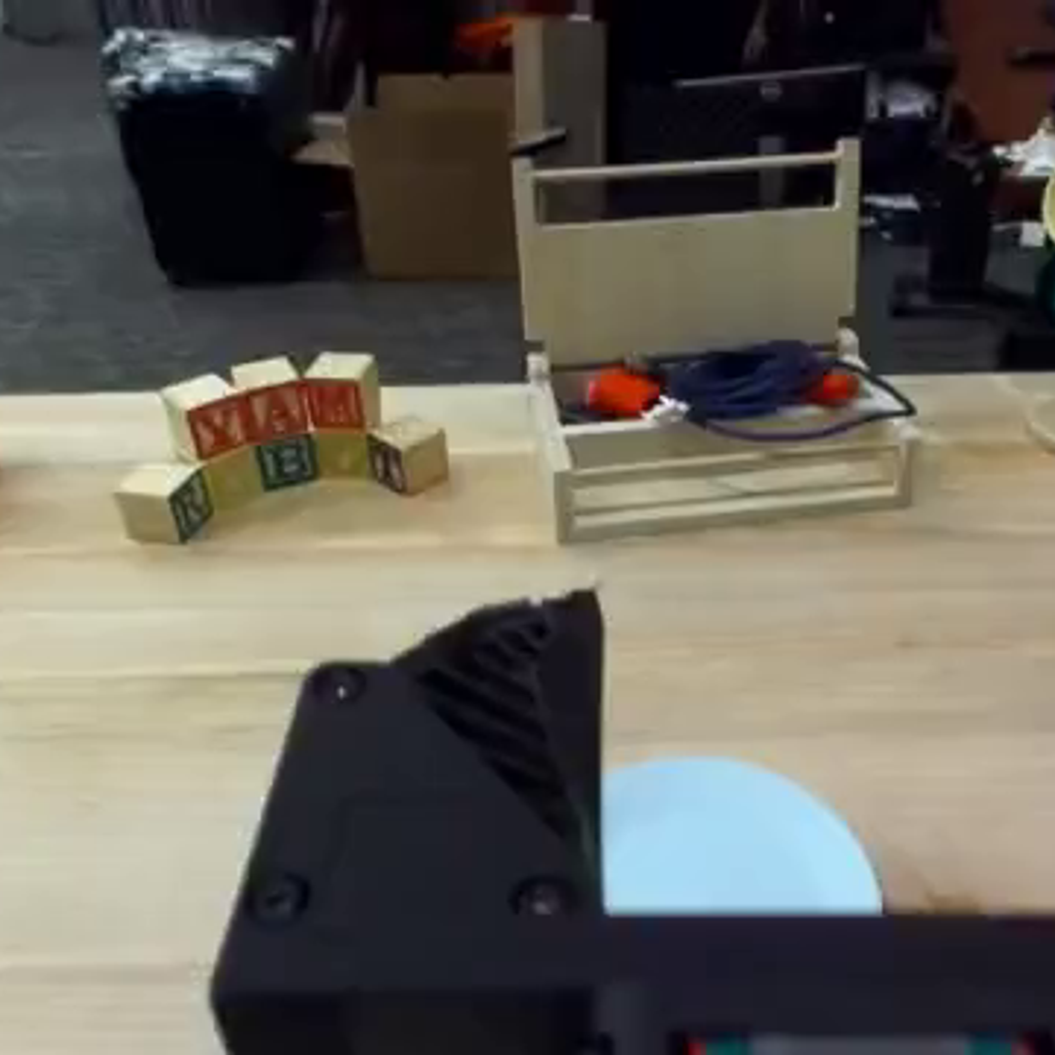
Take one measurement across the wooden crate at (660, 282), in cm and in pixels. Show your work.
True span: about 17.9 cm
Opposite edges: (531, 354), (848, 318)
Span in pixels = sqrt((848 - 531)^2 + (354 - 318)^2) = 319 px
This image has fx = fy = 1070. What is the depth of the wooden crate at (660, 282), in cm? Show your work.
Distance from the camera = focal length * true span / span in pixels = 1070 * 17.9 / 319 = 60.0 cm
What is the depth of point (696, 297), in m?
0.582
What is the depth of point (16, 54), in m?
5.152
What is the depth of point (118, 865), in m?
0.368
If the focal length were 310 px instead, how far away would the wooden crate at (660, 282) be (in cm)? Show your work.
Distance from the camera = focal length * true span / span in pixels = 310 * 17.9 / 319 = 17.4 cm
